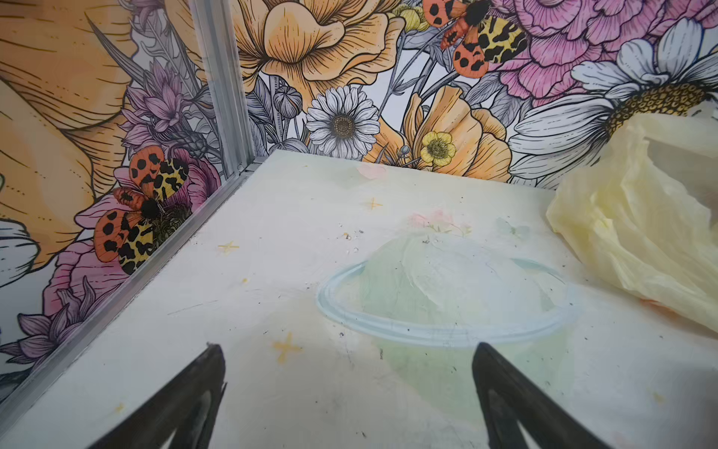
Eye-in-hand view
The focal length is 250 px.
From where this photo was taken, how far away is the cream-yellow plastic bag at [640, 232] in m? I'd say 0.253 metres.
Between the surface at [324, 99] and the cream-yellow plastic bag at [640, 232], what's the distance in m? approx 0.423 metres
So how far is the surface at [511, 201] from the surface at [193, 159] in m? approx 0.495 metres
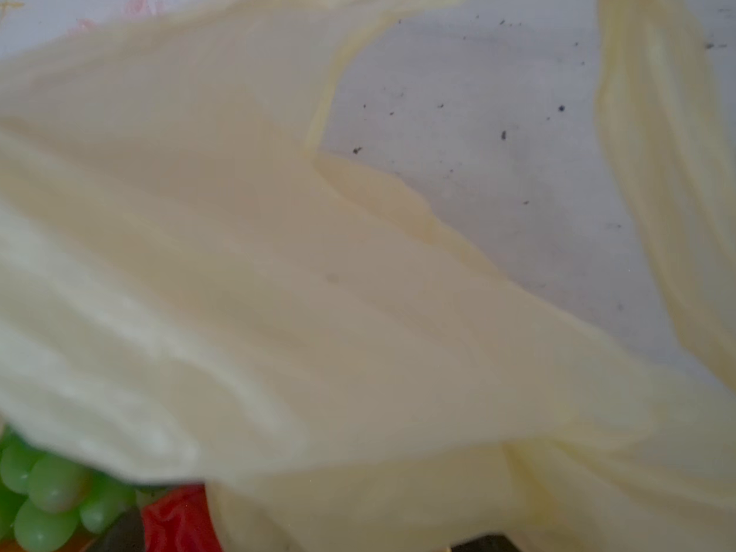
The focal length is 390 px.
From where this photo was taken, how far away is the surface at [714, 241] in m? I'd say 0.159 metres.
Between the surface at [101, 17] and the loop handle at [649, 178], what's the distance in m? approx 0.270 metres
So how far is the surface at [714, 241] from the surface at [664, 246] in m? approx 0.014 metres
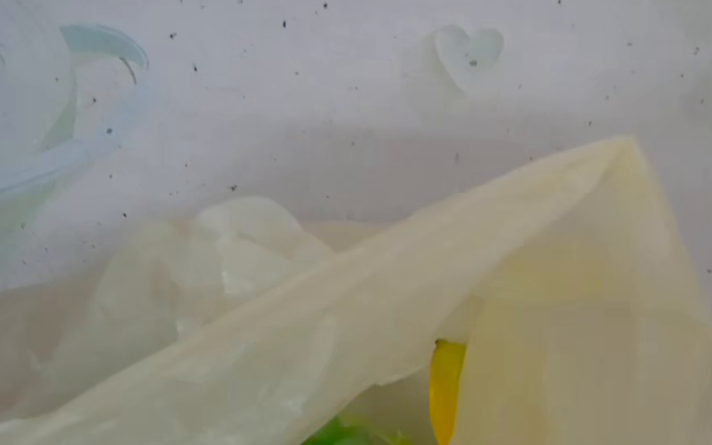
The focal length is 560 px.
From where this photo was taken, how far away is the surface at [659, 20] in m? I'd say 0.268 metres.
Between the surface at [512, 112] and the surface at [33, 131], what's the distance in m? approx 0.239 metres
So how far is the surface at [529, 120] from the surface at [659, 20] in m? approx 0.080 metres
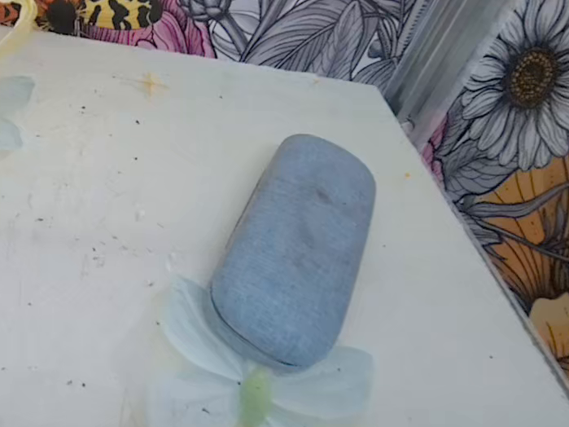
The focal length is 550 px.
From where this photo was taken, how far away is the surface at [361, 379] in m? I'd say 0.285 metres.
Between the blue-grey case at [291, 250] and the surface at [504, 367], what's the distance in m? approx 0.131 metres
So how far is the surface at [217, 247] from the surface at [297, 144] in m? approx 0.078 metres
